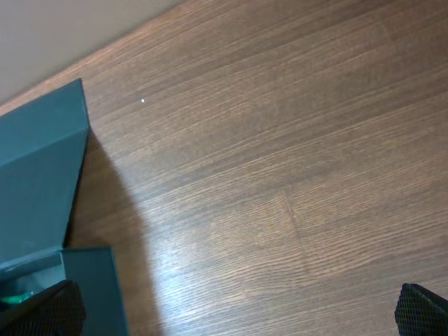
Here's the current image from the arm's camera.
What's the distance from the claw tips to the lid at (9,231) (inches)?
Answer:
15.5 inches
